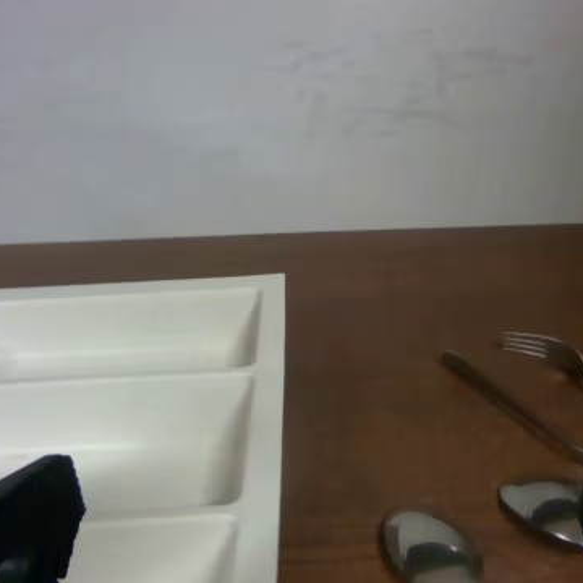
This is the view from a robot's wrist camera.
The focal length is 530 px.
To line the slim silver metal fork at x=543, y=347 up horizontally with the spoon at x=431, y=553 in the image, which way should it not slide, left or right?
right
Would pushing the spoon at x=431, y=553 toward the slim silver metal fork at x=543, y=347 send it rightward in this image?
yes
